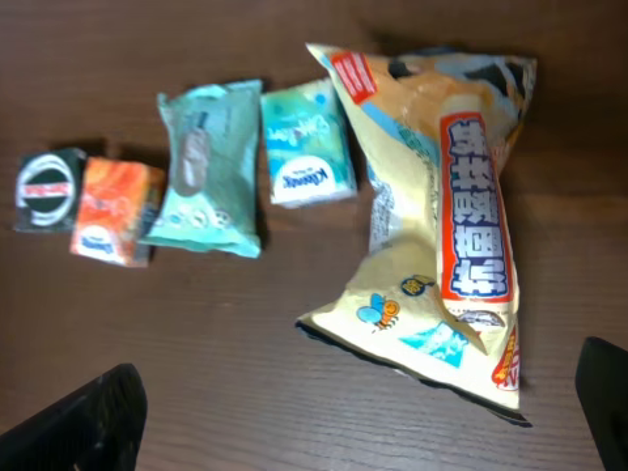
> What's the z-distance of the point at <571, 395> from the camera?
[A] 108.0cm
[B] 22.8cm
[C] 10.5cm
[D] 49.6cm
[B]
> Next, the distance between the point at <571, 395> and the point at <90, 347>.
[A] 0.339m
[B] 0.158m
[A]
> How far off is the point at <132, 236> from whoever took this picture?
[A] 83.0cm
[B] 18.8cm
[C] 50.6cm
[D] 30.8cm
[D]
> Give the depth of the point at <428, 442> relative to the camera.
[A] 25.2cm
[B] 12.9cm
[A]
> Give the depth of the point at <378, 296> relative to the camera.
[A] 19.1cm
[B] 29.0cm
[A]
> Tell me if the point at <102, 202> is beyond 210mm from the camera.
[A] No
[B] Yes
[B]
